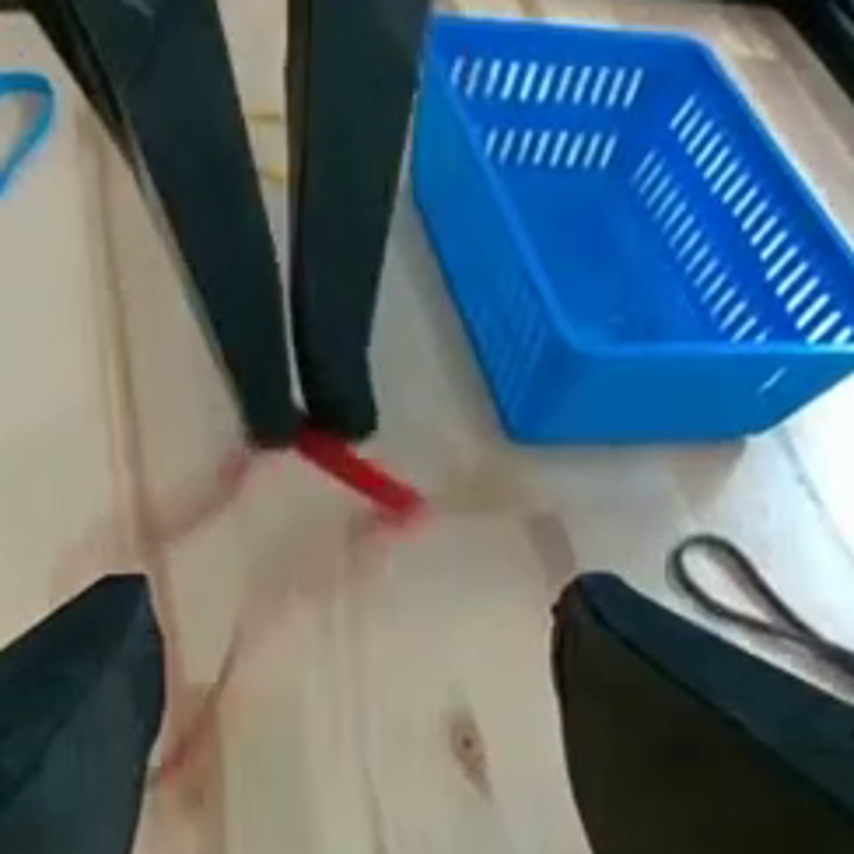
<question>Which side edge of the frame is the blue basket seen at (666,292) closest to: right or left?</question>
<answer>Right.</answer>
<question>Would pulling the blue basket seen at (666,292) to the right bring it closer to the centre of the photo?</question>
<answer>No.</answer>
